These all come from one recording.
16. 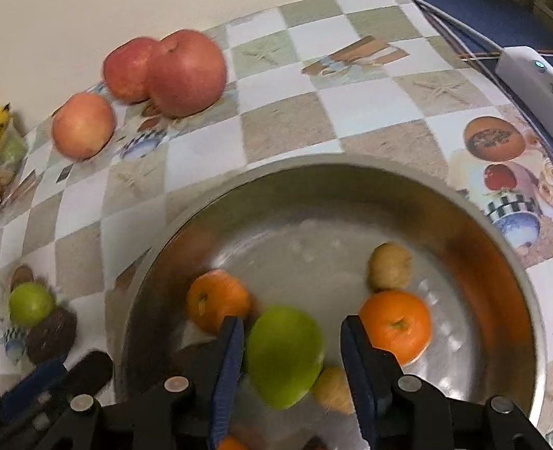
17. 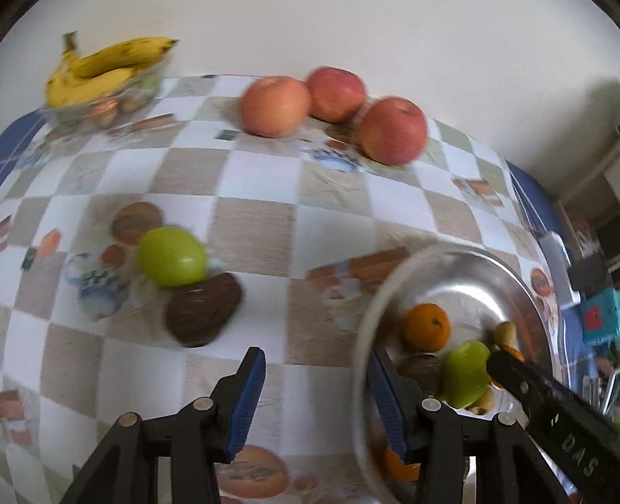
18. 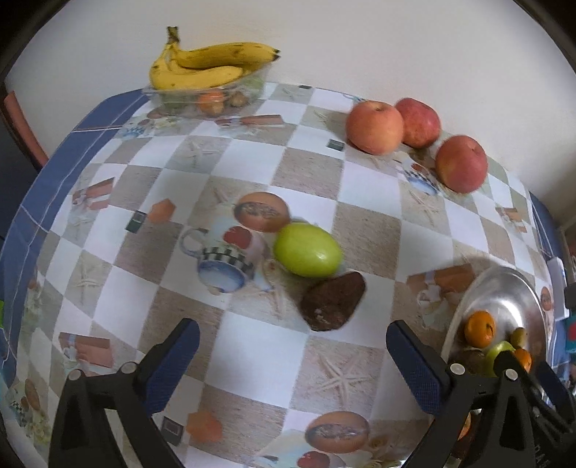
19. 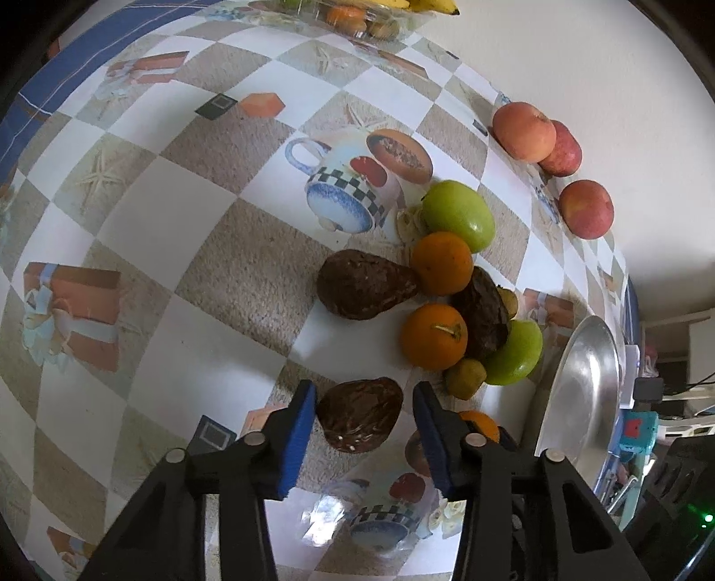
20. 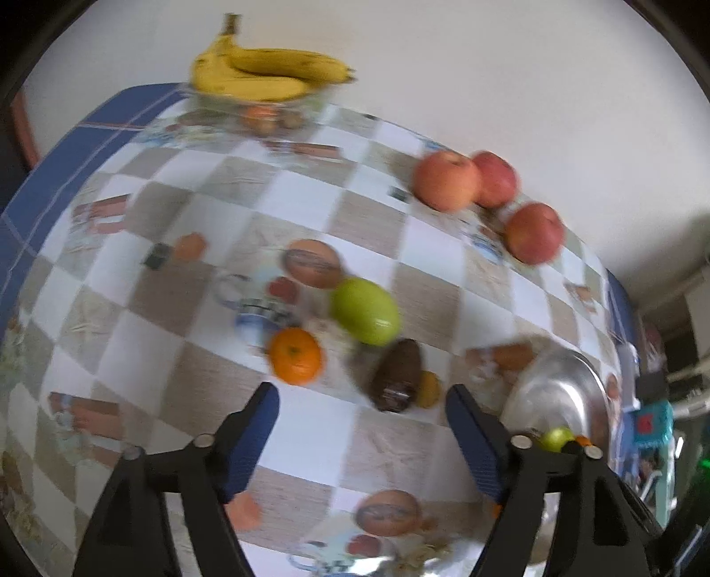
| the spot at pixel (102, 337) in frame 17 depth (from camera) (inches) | 5 |
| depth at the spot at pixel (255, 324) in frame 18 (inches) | 6 |
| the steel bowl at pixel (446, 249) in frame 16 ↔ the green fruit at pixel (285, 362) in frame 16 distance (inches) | 4 |
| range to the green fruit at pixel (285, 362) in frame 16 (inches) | 5 |
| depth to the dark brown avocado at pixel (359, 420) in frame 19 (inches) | 4 |
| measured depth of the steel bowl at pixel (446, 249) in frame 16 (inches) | 6 |
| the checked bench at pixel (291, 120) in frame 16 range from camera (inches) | 9 |
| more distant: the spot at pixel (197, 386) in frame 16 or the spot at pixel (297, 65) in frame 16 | spot at pixel (297, 65) in frame 16 |
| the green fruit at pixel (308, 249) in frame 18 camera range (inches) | 6 |
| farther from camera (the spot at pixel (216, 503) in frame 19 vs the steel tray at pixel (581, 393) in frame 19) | steel tray at pixel (581, 393) in frame 19 |
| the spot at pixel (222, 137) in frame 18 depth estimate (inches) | 10 |
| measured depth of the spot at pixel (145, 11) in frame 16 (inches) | 12 |
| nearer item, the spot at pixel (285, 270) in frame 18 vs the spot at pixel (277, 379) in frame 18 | spot at pixel (277, 379) in frame 18 |
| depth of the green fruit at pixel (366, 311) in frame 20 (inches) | 7 |
